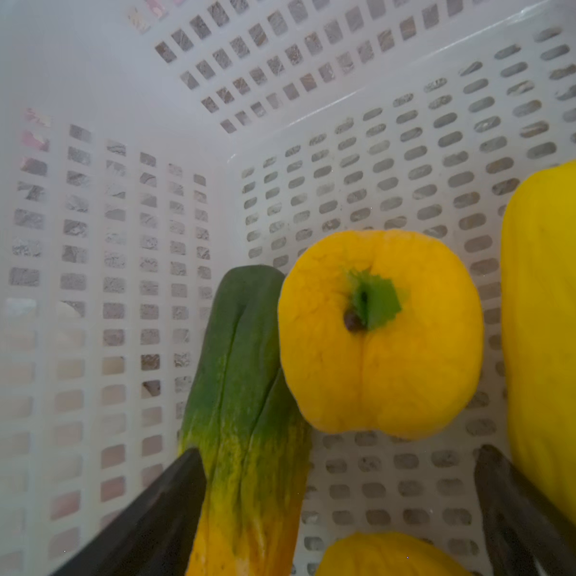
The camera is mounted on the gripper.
Straight-line range from the fingertips to the basket @ column 83, row 125: 160 mm.
